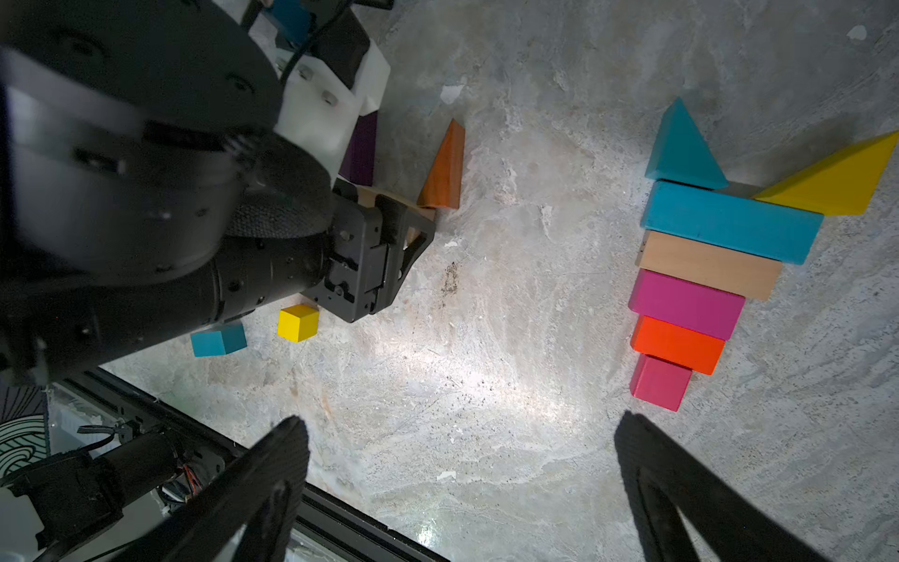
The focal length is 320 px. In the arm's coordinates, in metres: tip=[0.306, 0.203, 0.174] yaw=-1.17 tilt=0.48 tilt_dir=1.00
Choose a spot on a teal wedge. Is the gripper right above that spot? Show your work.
Teal wedge: at (681, 146)
Going straight down, the gripper lands at: (518, 330)
Gap right in the image ≈ 0.100 m
Gap up in the image ≈ 0.121 m
Image right, in the arm's axes = (cos(yaw), sin(yaw)) = (cos(-1.17), sin(-1.17)) = (0.390, -0.921)
Image up, in the arm's axes = (-sin(yaw), cos(yaw)) = (0.921, 0.390)
Move = gap right · image right + gap up · image up = 0.100 · (0.390, -0.921) + 0.121 · (0.921, 0.390) = (0.150, -0.045) m
Target = tip + move = (0.306, 0.203) + (0.150, -0.045) = (0.456, 0.158) m
Distance to move = √(0.150² + (-0.045)²) = 0.157 m
Lined up (within 0.02 m)? 0.157 ≥ 0.02, so no
